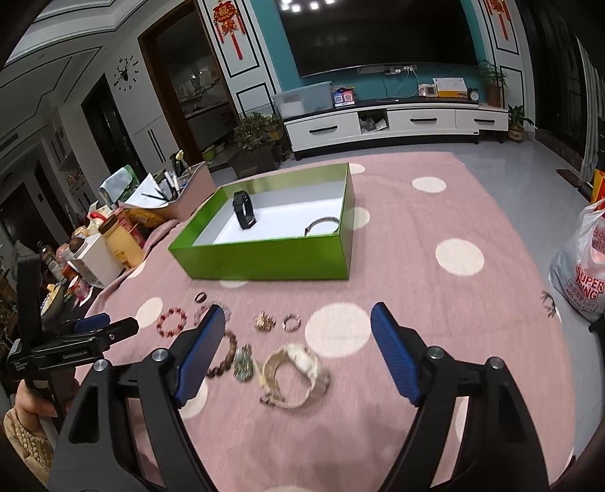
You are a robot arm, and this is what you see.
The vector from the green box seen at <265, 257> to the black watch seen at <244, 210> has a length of 20.1 cm.
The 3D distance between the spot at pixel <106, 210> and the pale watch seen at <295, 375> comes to 86.3 cm.
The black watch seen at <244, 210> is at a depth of 46.2 cm.
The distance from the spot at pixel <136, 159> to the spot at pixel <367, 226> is 356.7 cm.
